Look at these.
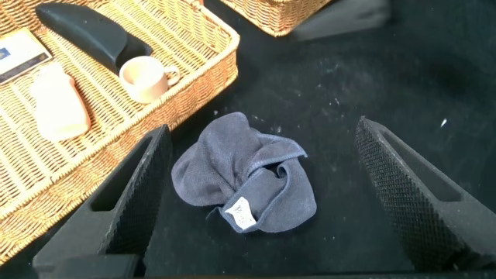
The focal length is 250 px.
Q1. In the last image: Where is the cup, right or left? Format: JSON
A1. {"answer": "left"}

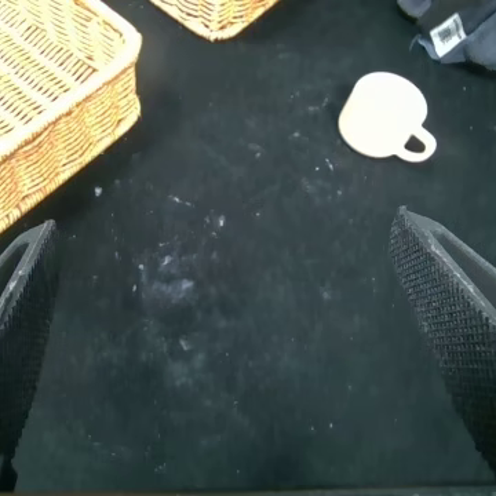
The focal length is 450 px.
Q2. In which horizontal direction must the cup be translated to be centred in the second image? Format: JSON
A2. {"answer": "left"}

